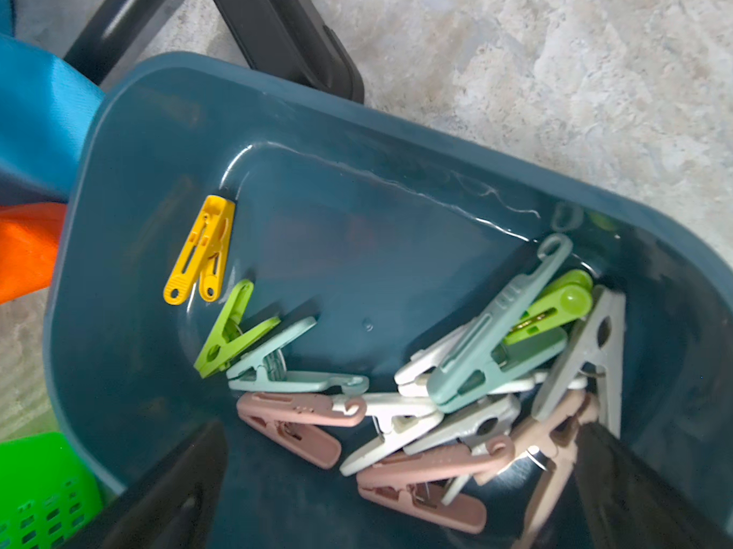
Input: With pixel x growing to the right, is the x of the whitish clothespin @ 405,417 minus the x of the teal clothespin @ 263,363 negative or positive?
Output: Positive.
Input: Should the gripper head right in the camera's view if it wants to get sideways closer to the teal clothespin @ 263,363?
Output: No.
Input: If the photo were a map with north at the top, would the pale clothespin @ 395,484 be south of the teal clothespin @ 263,363?
Output: Yes.
